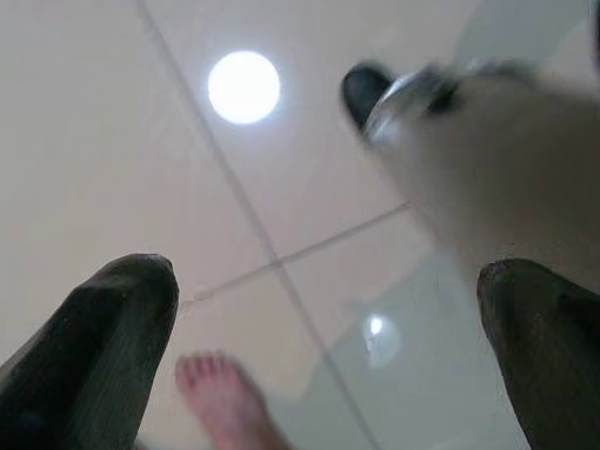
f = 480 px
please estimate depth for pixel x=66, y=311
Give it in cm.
Close to 7.1 cm.
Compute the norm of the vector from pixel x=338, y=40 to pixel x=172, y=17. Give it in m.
Close to 0.198 m.
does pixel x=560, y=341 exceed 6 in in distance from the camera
No
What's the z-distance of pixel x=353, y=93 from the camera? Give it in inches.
Approximately 22.0 in.
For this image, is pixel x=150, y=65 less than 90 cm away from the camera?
Yes
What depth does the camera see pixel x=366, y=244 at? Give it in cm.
Its depth is about 62.6 cm.
